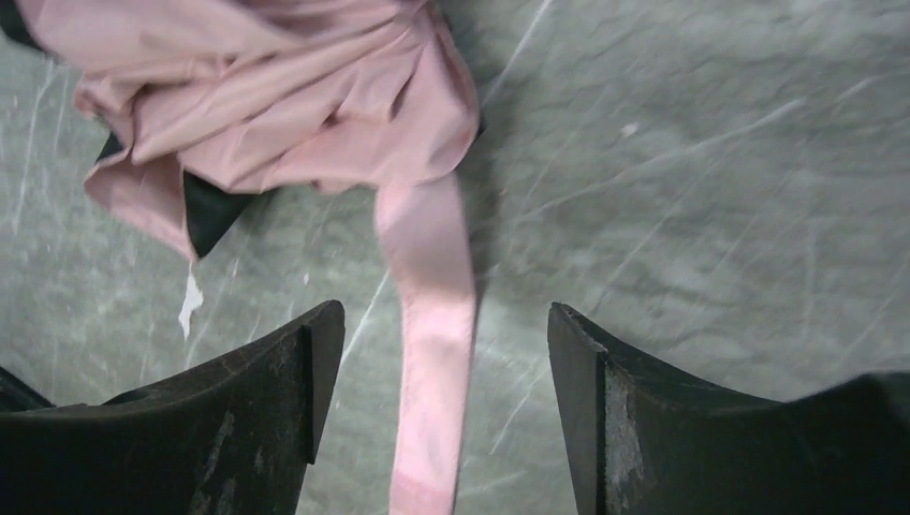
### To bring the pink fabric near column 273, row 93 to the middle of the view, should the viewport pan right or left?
Left

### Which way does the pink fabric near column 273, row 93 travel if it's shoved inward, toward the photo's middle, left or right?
Right

